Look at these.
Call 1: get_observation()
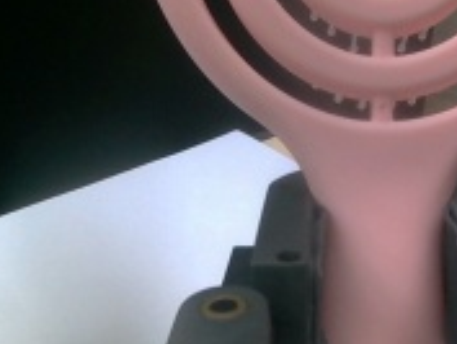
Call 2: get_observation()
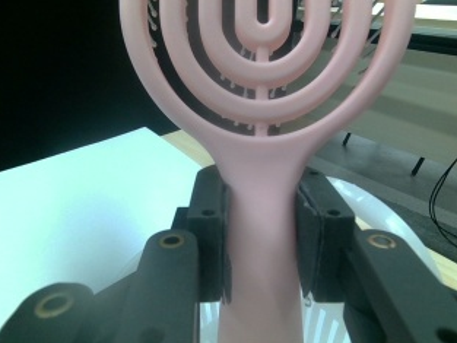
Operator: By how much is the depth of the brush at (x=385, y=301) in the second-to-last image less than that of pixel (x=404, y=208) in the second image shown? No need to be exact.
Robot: 1294 millimetres
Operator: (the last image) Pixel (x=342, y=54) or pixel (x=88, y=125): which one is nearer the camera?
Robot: pixel (x=342, y=54)
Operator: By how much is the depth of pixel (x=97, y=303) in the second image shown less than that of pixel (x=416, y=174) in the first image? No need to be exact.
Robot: 23 millimetres
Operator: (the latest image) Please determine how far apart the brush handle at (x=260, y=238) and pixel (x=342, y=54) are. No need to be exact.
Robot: 53 millimetres
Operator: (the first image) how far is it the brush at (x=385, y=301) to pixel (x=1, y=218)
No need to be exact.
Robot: 489 millimetres
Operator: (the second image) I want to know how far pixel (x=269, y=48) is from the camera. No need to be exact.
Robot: 83 millimetres
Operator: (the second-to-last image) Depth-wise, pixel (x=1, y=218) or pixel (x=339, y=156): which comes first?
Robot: pixel (x=339, y=156)
